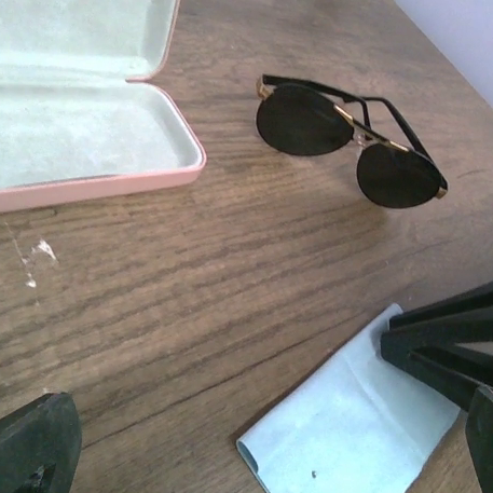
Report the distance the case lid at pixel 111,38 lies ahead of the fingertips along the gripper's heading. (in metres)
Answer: approximately 0.183 metres
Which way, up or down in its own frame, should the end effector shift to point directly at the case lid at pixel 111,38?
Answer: up
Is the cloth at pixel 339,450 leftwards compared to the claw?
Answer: no
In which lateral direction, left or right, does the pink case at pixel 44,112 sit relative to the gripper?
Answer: left
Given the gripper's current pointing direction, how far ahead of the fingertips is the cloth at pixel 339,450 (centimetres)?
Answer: approximately 6.7 centimetres
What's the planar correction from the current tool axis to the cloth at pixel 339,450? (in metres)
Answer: right by 0.031 metres, then down by 0.087 metres
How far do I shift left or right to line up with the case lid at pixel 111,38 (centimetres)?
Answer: left by 8.6 centimetres
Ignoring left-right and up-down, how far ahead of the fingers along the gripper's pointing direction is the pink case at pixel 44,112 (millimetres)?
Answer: approximately 155 millimetres
